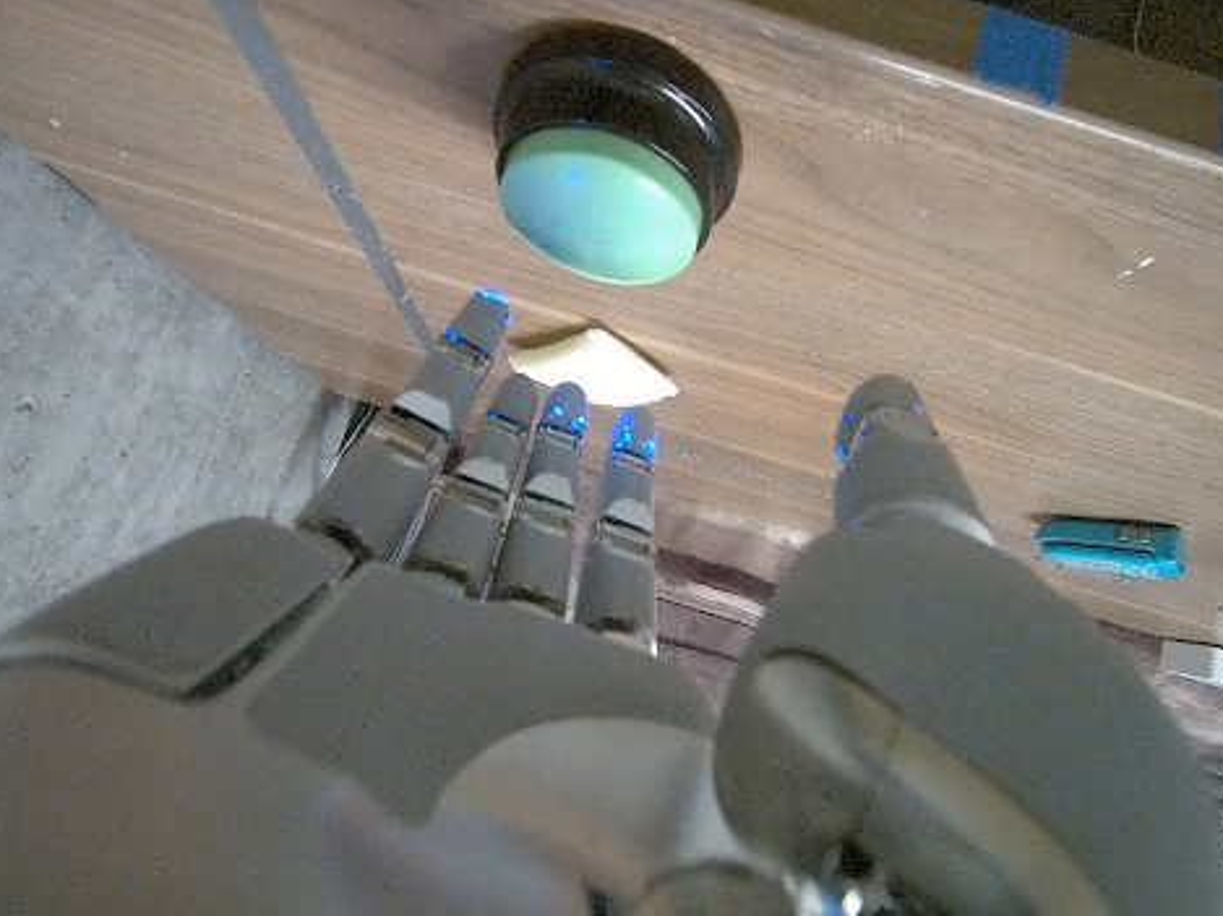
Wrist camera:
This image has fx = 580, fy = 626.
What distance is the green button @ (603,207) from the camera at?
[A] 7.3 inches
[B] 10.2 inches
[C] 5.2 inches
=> [A]
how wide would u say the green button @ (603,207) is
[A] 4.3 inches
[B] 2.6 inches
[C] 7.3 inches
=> [B]
